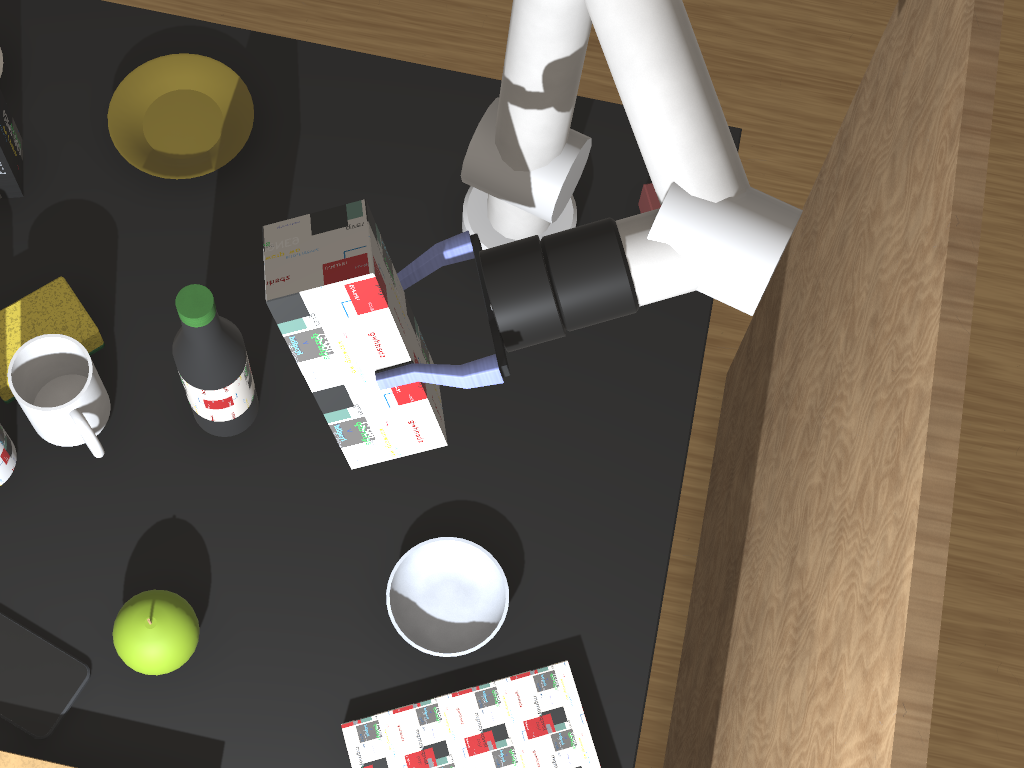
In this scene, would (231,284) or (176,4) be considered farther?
(176,4)

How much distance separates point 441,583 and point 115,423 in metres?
0.334

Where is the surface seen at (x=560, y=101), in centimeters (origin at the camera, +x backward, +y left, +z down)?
(-135.8, -4.0, -23.2)

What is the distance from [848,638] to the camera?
111.0 centimetres

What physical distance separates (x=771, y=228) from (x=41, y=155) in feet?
2.599

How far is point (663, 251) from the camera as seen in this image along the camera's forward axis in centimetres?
116.6

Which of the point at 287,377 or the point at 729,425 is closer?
the point at 287,377

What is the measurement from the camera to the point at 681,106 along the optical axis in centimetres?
114.8

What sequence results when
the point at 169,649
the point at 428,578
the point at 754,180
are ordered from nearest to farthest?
1. the point at 169,649
2. the point at 428,578
3. the point at 754,180

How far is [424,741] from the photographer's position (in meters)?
1.397

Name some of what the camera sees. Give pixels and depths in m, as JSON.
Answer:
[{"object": "bowl", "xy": [447, 596], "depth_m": 1.463}, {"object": "mug", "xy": [55, 383], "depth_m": 1.518}]

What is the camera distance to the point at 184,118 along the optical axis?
5.341 feet

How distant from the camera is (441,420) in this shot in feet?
4.135

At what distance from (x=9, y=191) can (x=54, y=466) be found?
280 millimetres

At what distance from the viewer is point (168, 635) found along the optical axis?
4.520 feet

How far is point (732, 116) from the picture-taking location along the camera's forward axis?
2.399m

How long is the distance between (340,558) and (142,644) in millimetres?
194

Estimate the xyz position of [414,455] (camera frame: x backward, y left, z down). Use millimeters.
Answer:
(-1515, 89, 65)
